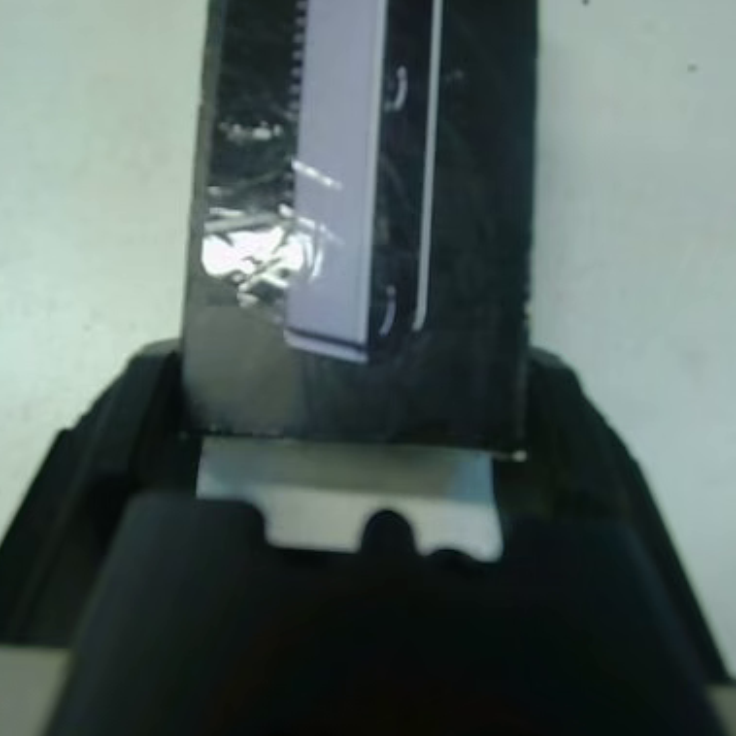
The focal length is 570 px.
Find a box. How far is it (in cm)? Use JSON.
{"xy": [362, 249], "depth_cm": 9.3}
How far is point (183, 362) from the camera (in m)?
0.09
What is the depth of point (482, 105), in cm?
9.6
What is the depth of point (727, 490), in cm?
14.8
